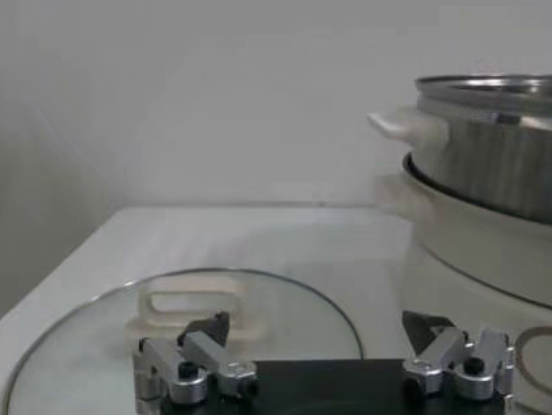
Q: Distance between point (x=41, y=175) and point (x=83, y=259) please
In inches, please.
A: The distance of point (x=41, y=175) from point (x=83, y=259) is about 10.0 in.
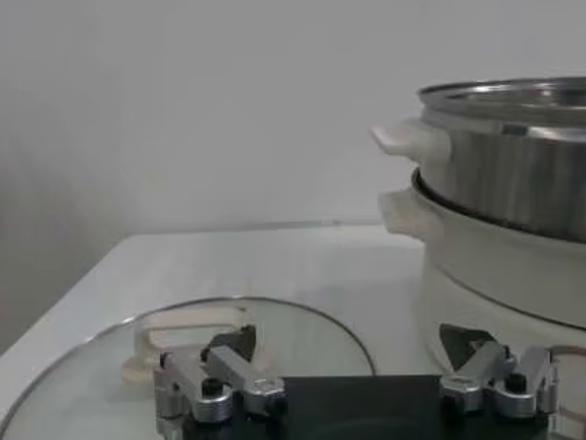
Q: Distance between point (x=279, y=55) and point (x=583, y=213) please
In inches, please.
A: The distance of point (x=279, y=55) from point (x=583, y=213) is about 19.4 in.
